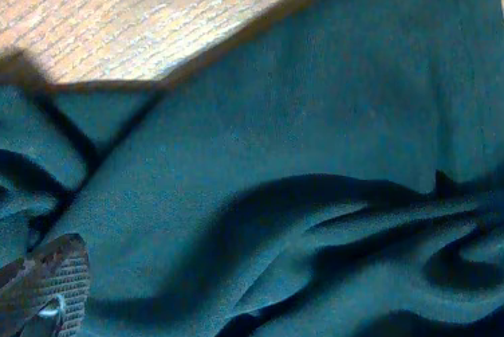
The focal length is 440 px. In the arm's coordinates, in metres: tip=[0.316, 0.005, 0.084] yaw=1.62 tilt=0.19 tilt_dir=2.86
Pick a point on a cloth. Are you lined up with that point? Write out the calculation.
Cloth: at (300, 203)
Where the gripper would land: (287, 141)
Error right in the picture ≈ 0.006 m
Error up in the picture ≈ -0.027 m
Picture right, in the arm's axes = (cos(yaw), sin(yaw)) = (cos(1.62), sin(1.62)) = (-0.049, 0.999)
Picture up, in the arm's axes = (-sin(yaw), cos(yaw)) = (-0.999, -0.049)
Move = error right × picture right + error up × picture up = 0.006 × (-0.049, 0.999) + (-0.027) × (-0.999, -0.049) = (0.027, 0.007) m
Goal = tip + move = (0.316, 0.005) + (0.027, 0.007) = (0.343, 0.012) m
Distance to move = √(0.027² + 0.007²) = 0.028 m
Lined up (within 0.02 m)? 0.028 ≥ 0.02, so no
